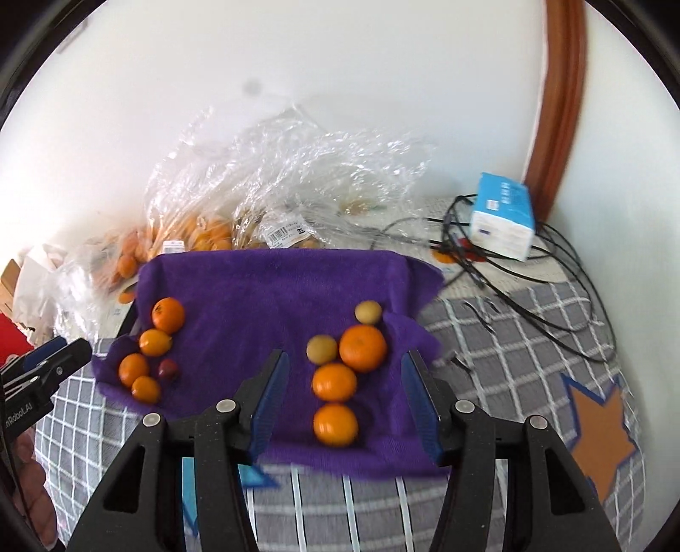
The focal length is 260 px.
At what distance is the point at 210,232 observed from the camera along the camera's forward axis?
0.332 meters

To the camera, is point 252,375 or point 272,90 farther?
point 272,90

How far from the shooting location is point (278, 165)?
31.7 cm

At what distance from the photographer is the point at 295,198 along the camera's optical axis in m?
0.325

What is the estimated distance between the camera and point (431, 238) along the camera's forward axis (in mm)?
341

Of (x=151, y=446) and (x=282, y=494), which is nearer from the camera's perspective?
(x=151, y=446)

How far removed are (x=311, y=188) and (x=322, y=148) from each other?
57mm

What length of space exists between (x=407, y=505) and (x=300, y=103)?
1.526 ft

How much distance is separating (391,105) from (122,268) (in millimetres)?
498

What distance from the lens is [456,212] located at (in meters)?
0.377

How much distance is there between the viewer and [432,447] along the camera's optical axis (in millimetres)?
66

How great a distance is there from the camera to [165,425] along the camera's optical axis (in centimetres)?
6.1

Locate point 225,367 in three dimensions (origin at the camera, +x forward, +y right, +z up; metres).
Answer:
(0.235, -0.119, -0.078)

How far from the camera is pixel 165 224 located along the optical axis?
32.8cm

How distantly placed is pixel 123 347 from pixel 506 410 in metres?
0.418

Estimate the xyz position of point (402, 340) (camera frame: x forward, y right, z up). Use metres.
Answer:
(0.208, 0.047, -0.042)

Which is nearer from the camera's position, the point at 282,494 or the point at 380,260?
the point at 282,494

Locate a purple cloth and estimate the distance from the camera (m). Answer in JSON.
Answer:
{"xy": [263, 293], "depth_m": 0.291}
